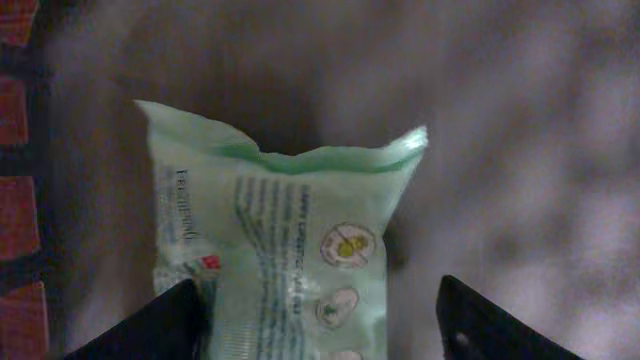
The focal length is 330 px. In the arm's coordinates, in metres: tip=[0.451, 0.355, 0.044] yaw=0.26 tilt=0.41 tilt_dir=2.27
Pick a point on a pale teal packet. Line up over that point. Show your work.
Pale teal packet: pixel (281, 213)
Spot straight below the gripper: (317, 295)
Gap right in the picture ≈ -0.010 m
Gap up in the picture ≈ 0.024 m
Picture right, in the arm's axes = (cos(yaw), sin(yaw)) = (cos(0.26), sin(0.26)) = (0.966, 0.257)
Picture up, in the arm's axes = (-sin(yaw), cos(yaw)) = (-0.257, 0.966)
Move = gap right × picture right + gap up × picture up = -0.010 × (0.966, 0.257) + 0.024 × (-0.257, 0.966) = (-0.016, 0.021) m
New position = tip + move = (0.451, 0.355) + (-0.016, 0.021) = (0.435, 0.376) m
Length of the move = √((-0.016)² + 0.021²) = 0.026 m
Lined up to begin with (within 0.02 m)? 0.026 ≥ 0.02, so no
